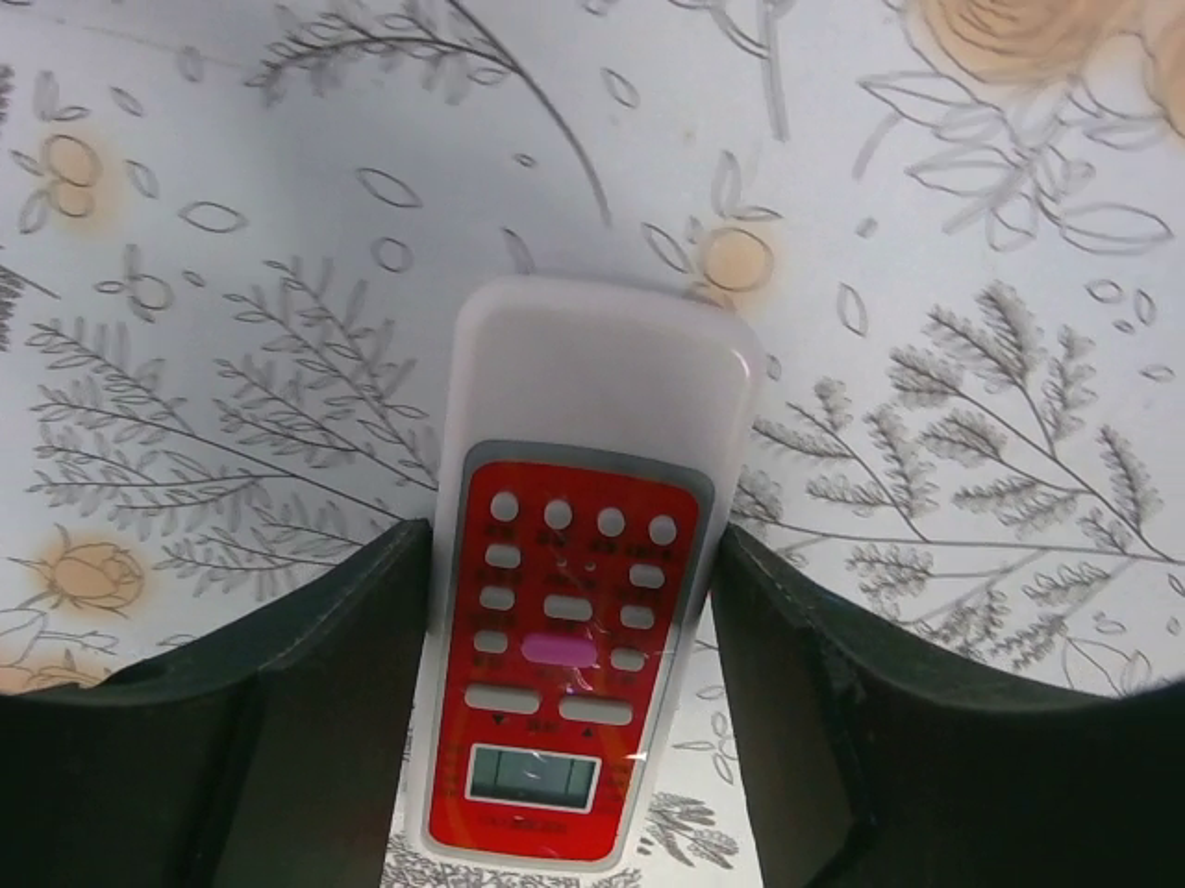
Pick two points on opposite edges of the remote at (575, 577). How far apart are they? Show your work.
True size ≈ 4.3 cm
Endpoints: (434, 561), (704, 593)
Apparent size = √((704 - 434)² + (593 - 561)²) = 272 px
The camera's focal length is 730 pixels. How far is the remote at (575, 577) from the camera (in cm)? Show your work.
Depth = focal length · true size / apparent size = 730 · 4.3 / 272 = 11.5 cm
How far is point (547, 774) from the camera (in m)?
0.147
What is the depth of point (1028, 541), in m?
0.154
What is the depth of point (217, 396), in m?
0.140
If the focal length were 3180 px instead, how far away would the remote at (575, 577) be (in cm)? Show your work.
Depth = focal length · true size / apparent size = 3180 · 4.3 / 272 = 50.3 cm
